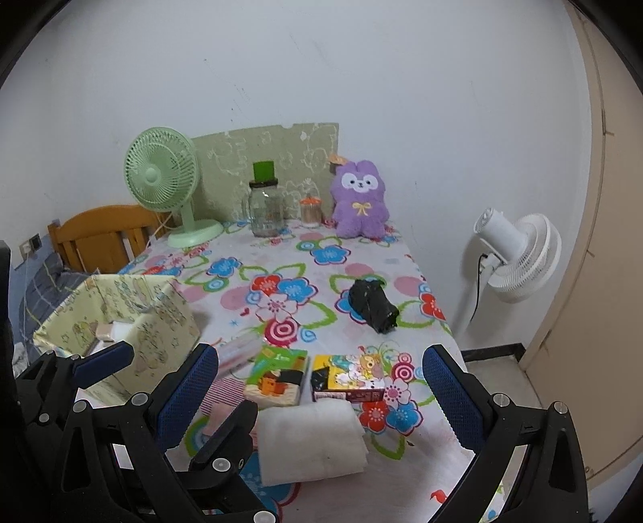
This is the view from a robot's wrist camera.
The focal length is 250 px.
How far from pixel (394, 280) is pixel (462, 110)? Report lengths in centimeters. The distance of pixel (462, 110) from pixel (394, 280) is about 58.1 cm.
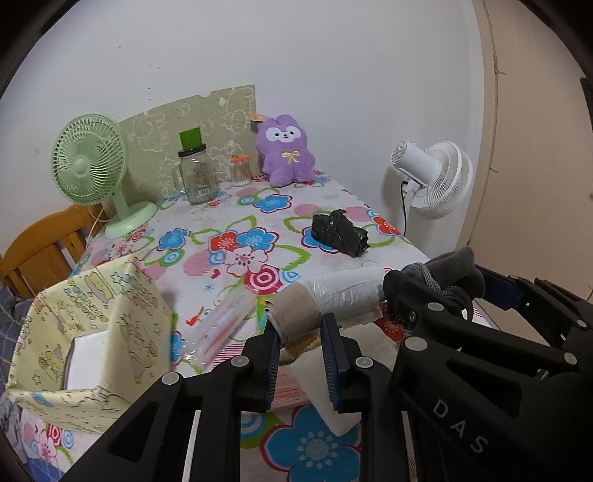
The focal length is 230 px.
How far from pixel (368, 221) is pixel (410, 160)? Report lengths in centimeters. The distance of pixel (410, 160) from pixel (368, 221) is about 37.3 cm.
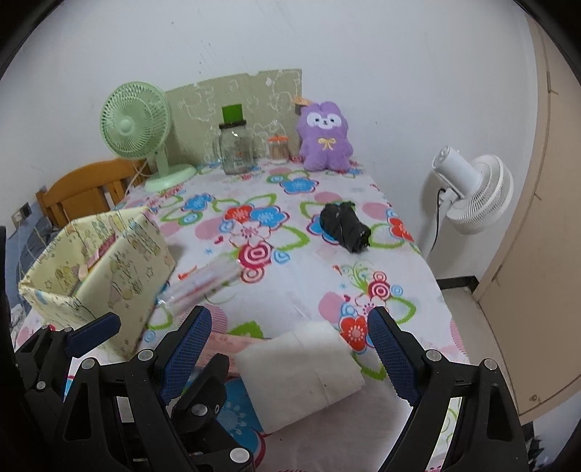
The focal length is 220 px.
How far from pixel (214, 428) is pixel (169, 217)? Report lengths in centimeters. The distance of pixel (169, 217) from pixel (214, 428) is about 42.6 cm.
